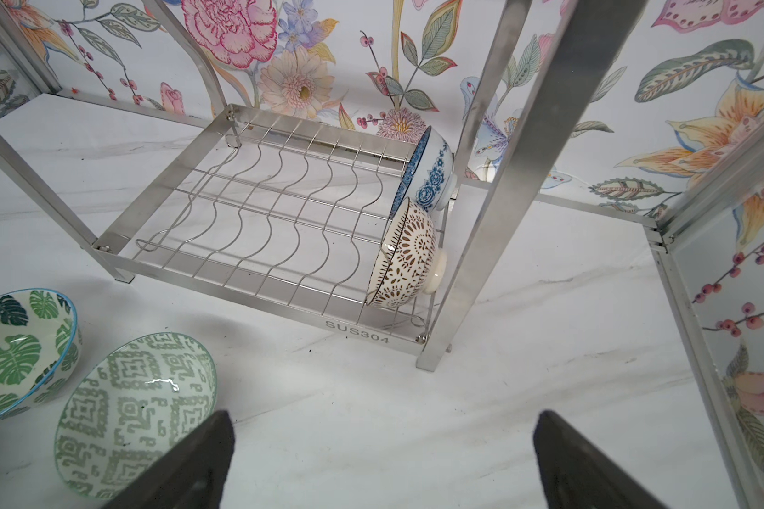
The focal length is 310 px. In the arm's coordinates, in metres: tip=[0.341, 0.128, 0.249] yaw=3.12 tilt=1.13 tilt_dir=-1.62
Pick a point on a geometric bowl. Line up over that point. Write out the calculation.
Geometric bowl: at (138, 415)
Spot straight below the gripper: (364, 480)
Error right in the picture ≈ -0.214 m
Error up in the picture ≈ 0.049 m
Picture right, in the arm's axes = (cos(yaw), sin(yaw)) = (cos(3.12), sin(3.12)) = (-1.000, 0.022)
Picture up, in the arm's axes = (-sin(yaw), cos(yaw)) = (-0.022, -1.000)
Move = error right × picture right + error up × picture up = -0.214 × (-1.000, 0.022) + 0.049 × (-0.022, -1.000) = (0.213, -0.054) m
Target = tip + move = (0.341, 0.128) + (0.213, -0.054) = (0.554, 0.074) m
Distance to move = √(0.213² + (-0.054)²) = 0.220 m
Lined up before moving (within 0.02 m)? 0.220 ≥ 0.02, so no
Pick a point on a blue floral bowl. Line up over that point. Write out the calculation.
Blue floral bowl: at (429, 171)
Spot straight below the gripper: (364, 480)
Error right in the picture ≈ 0.063 m
Error up in the picture ≈ 0.256 m
Picture right, in the arm's axes = (cos(yaw), sin(yaw)) = (cos(3.12), sin(3.12)) = (-1.000, 0.022)
Picture up, in the arm's axes = (-sin(yaw), cos(yaw)) = (-0.022, -1.000)
Move = error right × picture right + error up × picture up = 0.063 × (-1.000, 0.022) + 0.256 × (-0.022, -1.000) = (-0.069, -0.255) m
Target = tip + move = (0.341, 0.128) + (-0.069, -0.255) = (0.272, -0.127) m
Distance to move = √((-0.069)² + (-0.255)²) = 0.264 m
Lined up before moving (within 0.02 m)? 0.264 ≥ 0.02, so no
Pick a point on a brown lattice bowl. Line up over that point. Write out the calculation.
Brown lattice bowl: at (405, 258)
Spot straight below the gripper: (364, 480)
Error right in the picture ≈ 0.031 m
Error up in the picture ≈ 0.145 m
Picture right, in the arm's axes = (cos(yaw), sin(yaw)) = (cos(3.12), sin(3.12)) = (-1.000, 0.022)
Picture up, in the arm's axes = (-sin(yaw), cos(yaw)) = (-0.022, -1.000)
Move = error right × picture right + error up × picture up = 0.031 × (-1.000, 0.022) + 0.145 × (-0.022, -1.000) = (-0.034, -0.144) m
Target = tip + move = (0.341, 0.128) + (-0.034, -0.144) = (0.307, -0.016) m
Distance to move = √((-0.034)² + (-0.144)²) = 0.148 m
Lined up before moving (within 0.02 m)? 0.148 ≥ 0.02, so no
